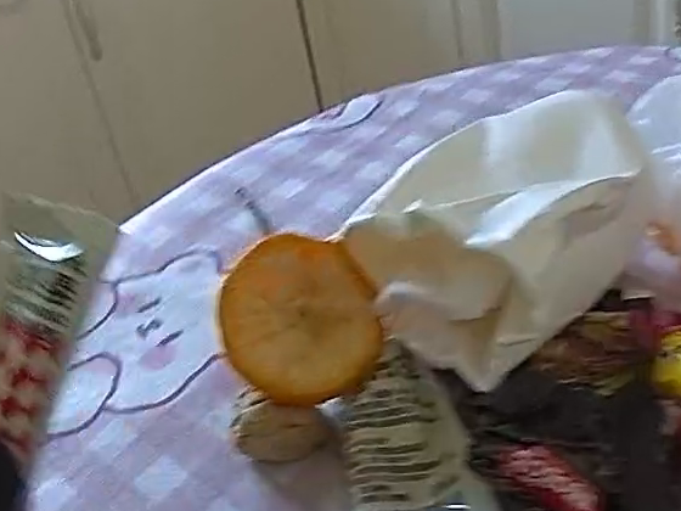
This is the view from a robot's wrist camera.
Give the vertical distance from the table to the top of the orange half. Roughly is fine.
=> About 4 cm
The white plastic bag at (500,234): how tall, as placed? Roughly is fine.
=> About 6 cm
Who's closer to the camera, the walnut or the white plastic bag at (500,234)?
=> The white plastic bag
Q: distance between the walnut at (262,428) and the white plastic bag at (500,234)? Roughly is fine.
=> About 8 cm
